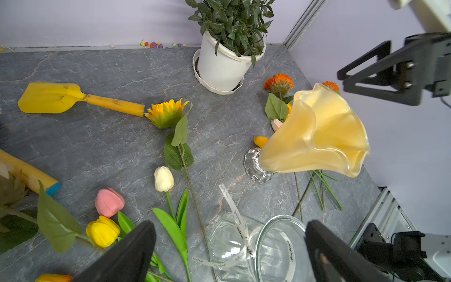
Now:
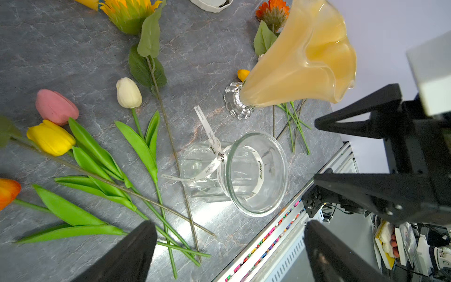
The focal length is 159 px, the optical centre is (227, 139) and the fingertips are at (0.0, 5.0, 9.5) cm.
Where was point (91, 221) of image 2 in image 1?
out of view
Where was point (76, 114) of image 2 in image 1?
[122, 205]
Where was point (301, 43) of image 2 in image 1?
[306, 131]
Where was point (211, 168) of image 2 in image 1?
[240, 257]
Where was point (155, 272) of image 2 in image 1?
out of view
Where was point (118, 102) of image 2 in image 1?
[155, 187]
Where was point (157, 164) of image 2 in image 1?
[187, 244]
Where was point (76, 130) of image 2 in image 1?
[122, 220]
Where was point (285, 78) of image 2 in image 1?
[300, 155]
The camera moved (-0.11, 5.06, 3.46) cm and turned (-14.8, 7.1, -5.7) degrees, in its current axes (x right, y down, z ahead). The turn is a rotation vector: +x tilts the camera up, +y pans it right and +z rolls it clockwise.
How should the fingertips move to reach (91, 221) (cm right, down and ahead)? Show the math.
Match in image 1: out of view, so can't triangulate
Depth ≈ 22.4 cm
Right of the camera ≈ -19.3 cm
Down from the camera ≈ 10.9 cm
From the fingertips = (right, down, depth) - fingertips = (-19.3, 10.9, 22.4) - (0.0, 5.0, 9.5) = (-19.3, 5.9, 12.9) cm
Between the fingers? no
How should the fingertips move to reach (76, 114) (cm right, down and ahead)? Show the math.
Match in image 1: (122, 205)
Lens distortion: small, but non-square pixels can throw off triangulation
Depth ≈ 22.6 cm
Right of the camera ≈ -21.6 cm
Down from the camera ≈ -3.2 cm
From the fingertips = (right, down, depth) - fingertips = (-21.6, -3.2, 22.6) - (0.0, 5.0, 9.5) = (-21.6, -8.2, 13.1) cm
Between the fingers? no
